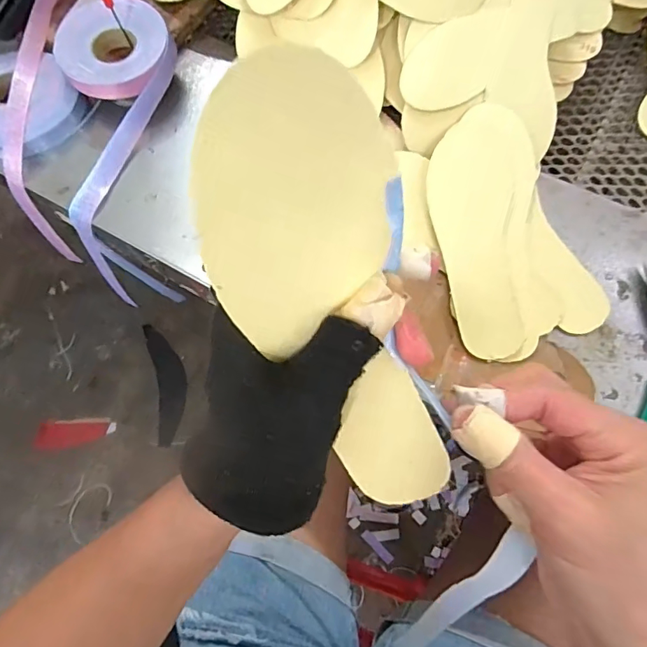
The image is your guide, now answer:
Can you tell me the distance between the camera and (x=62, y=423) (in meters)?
1.063

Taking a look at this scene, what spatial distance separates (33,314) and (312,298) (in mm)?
1212

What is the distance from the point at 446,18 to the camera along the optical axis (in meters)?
0.410

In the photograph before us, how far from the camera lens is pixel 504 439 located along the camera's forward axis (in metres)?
0.188

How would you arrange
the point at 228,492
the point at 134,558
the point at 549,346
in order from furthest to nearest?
the point at 549,346, the point at 134,558, the point at 228,492

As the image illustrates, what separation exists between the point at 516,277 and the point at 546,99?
177mm

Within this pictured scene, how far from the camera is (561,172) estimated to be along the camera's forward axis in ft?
1.428

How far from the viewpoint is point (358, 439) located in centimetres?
21.0

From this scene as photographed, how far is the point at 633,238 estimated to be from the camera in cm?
38.6

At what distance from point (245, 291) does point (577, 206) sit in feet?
1.156

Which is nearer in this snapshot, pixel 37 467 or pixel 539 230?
pixel 539 230

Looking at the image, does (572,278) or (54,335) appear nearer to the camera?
(572,278)

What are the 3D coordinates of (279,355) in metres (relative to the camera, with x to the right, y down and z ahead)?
(-0.017, 0.012, 0.179)

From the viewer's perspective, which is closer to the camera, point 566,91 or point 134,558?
point 134,558

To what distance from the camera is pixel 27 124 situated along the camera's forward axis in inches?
16.69

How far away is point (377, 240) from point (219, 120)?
2.56 inches

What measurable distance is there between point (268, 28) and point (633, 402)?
0.434 metres

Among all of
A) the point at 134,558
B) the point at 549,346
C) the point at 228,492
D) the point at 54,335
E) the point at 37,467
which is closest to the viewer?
the point at 228,492

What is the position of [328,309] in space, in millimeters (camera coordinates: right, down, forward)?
(2, -5, 172)

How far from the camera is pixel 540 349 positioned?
13.76 inches

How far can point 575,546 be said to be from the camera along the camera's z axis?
6.65 inches

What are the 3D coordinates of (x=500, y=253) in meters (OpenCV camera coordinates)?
(0.138, -0.054, 0.362)

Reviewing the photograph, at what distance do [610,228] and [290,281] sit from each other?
0.347 m
